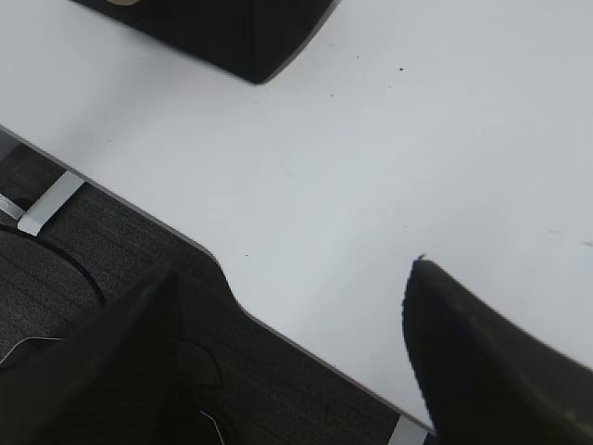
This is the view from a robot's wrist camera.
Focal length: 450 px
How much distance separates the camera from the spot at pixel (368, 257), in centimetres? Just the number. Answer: 34.4
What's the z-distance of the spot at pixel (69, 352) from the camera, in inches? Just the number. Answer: 3.1
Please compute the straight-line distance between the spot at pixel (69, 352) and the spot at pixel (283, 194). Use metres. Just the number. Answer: 0.295
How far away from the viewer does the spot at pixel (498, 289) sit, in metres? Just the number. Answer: 0.329
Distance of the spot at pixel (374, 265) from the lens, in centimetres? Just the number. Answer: 34.0
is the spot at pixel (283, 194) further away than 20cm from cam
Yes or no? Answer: Yes
